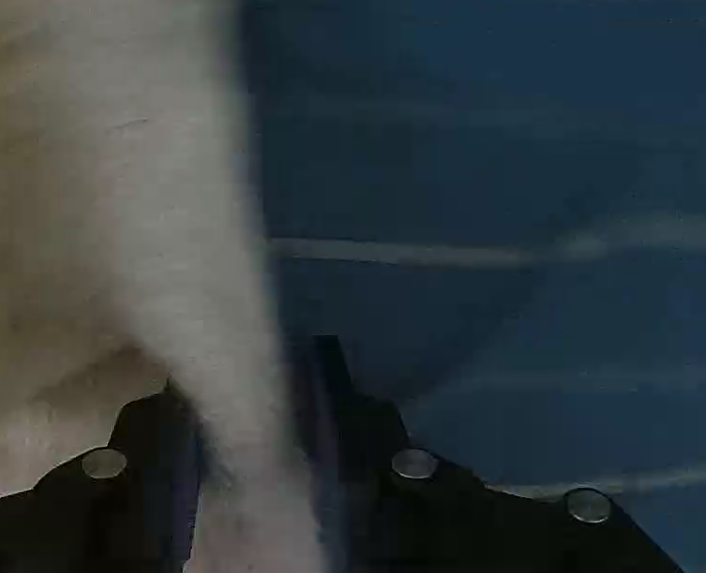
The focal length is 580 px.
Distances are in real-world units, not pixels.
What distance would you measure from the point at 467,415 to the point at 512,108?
0.204 ft

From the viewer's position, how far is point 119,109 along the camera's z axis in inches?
4.05

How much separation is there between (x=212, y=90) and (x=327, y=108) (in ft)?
0.074

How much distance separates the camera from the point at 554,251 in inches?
4.46

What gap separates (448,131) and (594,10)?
4.2cm

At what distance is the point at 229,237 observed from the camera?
109mm

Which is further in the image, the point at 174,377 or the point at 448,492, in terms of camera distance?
the point at 174,377

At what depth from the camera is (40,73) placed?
0.325ft

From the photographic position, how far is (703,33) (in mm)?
104

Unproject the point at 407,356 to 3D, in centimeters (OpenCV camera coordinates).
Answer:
(1.1, 1.4, 11.7)

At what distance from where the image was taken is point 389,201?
11.1 centimetres

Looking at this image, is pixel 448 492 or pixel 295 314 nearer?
pixel 448 492

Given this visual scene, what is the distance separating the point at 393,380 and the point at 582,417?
4.4 centimetres

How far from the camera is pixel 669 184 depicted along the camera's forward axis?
0.111 metres

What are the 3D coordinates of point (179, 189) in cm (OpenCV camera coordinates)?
(-3.3, -1.8, 10.6)

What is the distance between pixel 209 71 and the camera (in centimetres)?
10.4

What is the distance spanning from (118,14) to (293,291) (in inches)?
2.58

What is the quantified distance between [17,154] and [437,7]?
0.089 m

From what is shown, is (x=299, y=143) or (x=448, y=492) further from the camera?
(x=299, y=143)

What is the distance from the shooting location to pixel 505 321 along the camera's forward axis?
0.116 meters

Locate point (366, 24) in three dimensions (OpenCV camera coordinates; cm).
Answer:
(0.4, -5.0, 10.4)
